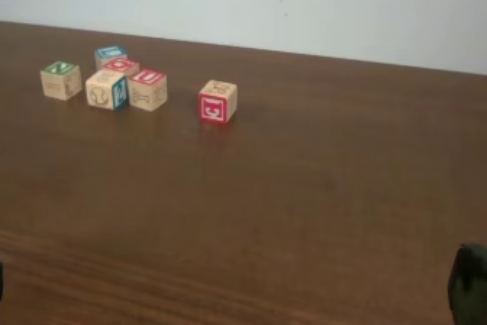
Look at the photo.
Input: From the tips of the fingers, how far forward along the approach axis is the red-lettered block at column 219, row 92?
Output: Around 35.8 centimetres forward.
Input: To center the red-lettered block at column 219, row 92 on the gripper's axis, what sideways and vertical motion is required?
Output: The gripper should go 0.6 centimetres left and 12.4 centimetres down.
